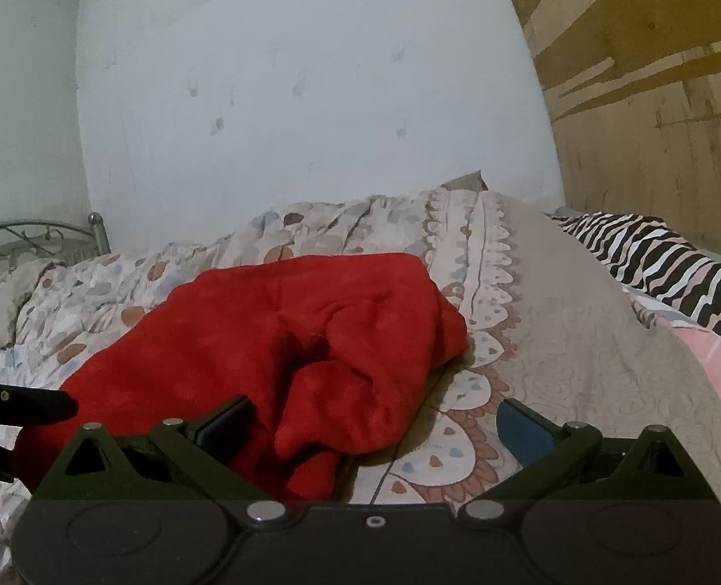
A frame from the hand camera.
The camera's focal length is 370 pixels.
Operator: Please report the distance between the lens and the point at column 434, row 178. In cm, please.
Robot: 143 cm
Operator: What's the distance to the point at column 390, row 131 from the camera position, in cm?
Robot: 140 cm
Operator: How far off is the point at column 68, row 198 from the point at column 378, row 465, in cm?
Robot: 223 cm
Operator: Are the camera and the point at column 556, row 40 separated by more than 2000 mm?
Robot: Nope
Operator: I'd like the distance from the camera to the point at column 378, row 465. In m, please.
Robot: 0.14 m
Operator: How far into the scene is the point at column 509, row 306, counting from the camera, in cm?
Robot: 28 cm
